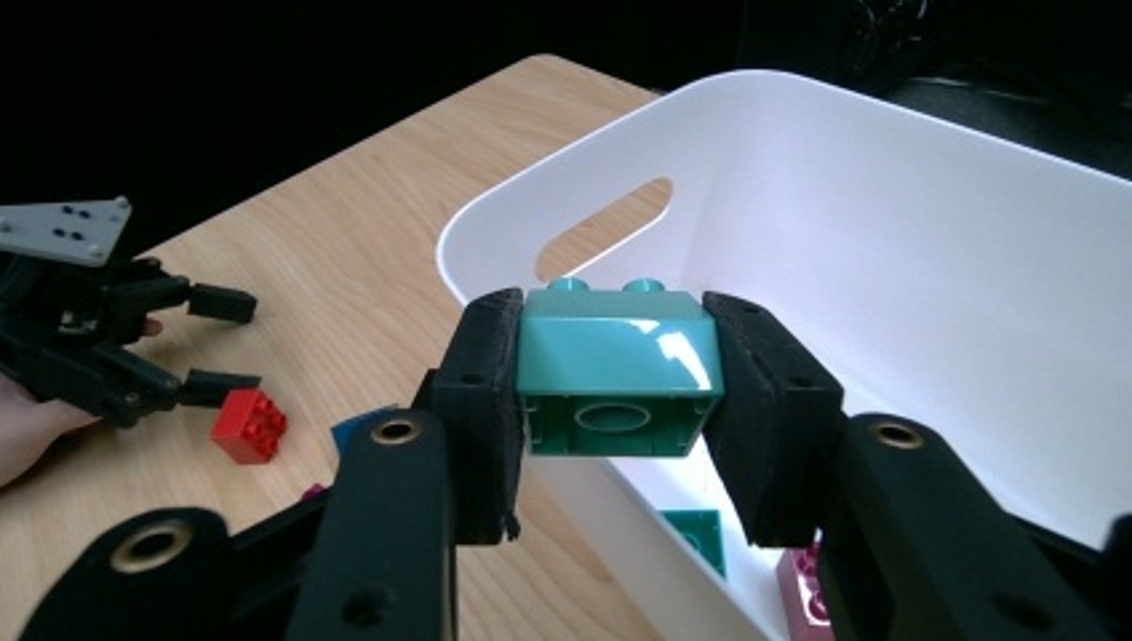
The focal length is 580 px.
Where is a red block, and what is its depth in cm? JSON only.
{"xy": [249, 428], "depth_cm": 31.7}
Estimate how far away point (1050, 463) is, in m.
0.242
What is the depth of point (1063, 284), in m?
0.205
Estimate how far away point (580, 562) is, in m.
0.271
